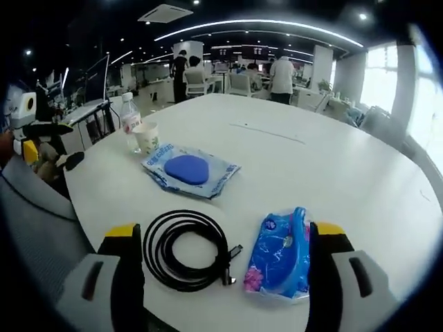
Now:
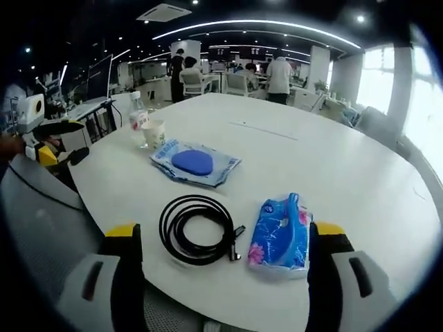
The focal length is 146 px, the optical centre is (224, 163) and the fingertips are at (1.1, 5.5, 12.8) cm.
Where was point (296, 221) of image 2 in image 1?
[301, 241]
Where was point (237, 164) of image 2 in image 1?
[235, 172]
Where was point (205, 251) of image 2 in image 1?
[196, 274]
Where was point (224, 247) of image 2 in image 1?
[217, 272]
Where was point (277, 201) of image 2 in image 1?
[281, 216]
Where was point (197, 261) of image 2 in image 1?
[186, 287]
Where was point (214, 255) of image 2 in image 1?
[205, 279]
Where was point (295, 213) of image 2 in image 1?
[301, 231]
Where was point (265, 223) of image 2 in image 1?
[265, 241]
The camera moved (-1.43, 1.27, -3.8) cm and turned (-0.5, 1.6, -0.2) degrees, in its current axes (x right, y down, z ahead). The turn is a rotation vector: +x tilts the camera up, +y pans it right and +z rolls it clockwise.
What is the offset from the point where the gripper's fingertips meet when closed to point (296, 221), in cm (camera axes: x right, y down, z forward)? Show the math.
In image 1: (301, 241)
Lens distortion: too large to triangulate
Estimated depth ≈ 19.2 cm
Right of the camera ≈ 11.1 cm
Down from the camera ≈ 9.0 cm
Offset = (right, down, depth) - fingertips = (11.1, 9.0, 19.2) - (1.1, 5.5, 12.8) = (10.0, 3.5, 6.4) cm
Would closing now pinch that exact spot? no
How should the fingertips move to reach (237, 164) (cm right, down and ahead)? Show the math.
In image 1: (235, 172)
Lens distortion: small
With the camera's turn undone = (235, 172) rotated by (0.5, -1.6, 0.2) degrees = (231, 171)
Disparity in y = 171 - 164 = 7 px, too small to triangulate
Estimated depth ≈ 33.9 cm
Right of the camera ≈ 3.0 cm
Down from the camera ≈ 0.4 cm
Offset = (right, down, depth) - fingertips = (3.0, 0.4, 33.9) - (1.1, 5.5, 12.8) = (1.9, -5.1, 21.1) cm
Would closing now pinch that exact spot? no
